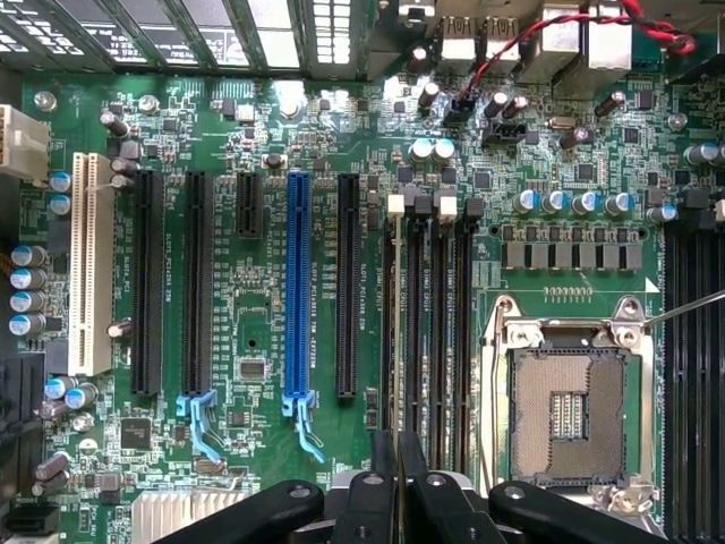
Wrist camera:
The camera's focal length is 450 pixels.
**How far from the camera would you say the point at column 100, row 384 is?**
0.184 meters

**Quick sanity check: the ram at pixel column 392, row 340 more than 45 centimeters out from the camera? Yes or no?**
no

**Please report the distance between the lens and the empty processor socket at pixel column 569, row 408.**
0.192 meters

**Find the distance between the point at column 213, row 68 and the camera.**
0.184 meters

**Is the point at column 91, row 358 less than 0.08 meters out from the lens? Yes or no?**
no

